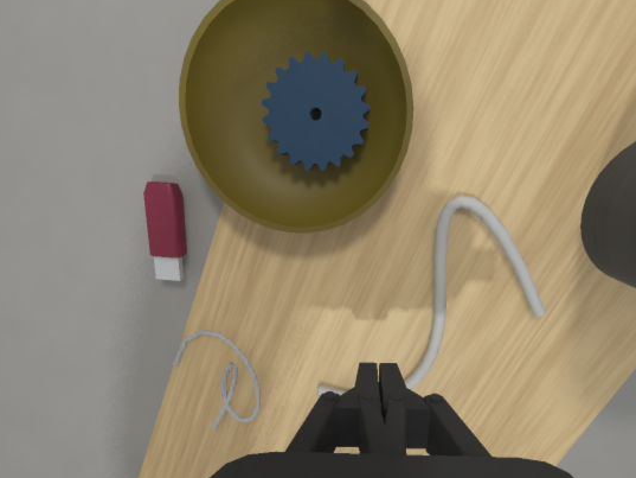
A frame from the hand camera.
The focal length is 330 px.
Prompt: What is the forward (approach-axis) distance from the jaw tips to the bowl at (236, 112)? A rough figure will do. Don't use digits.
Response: forty-two millimetres

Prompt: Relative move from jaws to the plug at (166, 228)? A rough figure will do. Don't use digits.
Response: one hundred fifteen millimetres left, sixty-seven millimetres up, thirty-nine millimetres forward

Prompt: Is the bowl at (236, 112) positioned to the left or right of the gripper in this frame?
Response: left

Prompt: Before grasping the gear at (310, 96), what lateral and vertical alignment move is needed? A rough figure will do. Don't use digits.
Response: thirty-two millimetres left, one hundred thirty millimetres up

